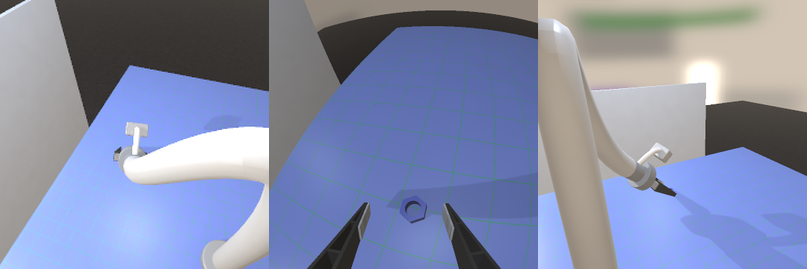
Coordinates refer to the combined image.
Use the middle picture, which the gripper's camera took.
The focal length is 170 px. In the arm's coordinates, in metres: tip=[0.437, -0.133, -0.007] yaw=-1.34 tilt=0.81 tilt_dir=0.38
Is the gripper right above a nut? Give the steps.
Nut: at (409, 202)
Going straight down, the gripper lands at: (408, 212)
Offset right in the image: about 0.003 m
Offset up in the image: about 0.007 m
Image right, in the arm's axes = (cos(yaw), sin(yaw)) = (cos(-1.34), sin(-1.34)) = (0.229, -0.973)
Image up, in the arm's axes = (-sin(yaw), cos(yaw)) = (0.973, 0.229)
Move = offset right * image right + offset up * image up = 0.003 * (0.229, -0.973) + 0.007 * (0.973, 0.229) = (0.007, -0.001) m
Goal = tip + move = (0.437, -0.133) + (0.007, -0.001) = (0.444, -0.134) m
Distance to move = sqrt(0.007^2 + (-0.001)^2) = 0.007 m
Lined up (within 0.02 m)? 0.007 < 0.02, so yes
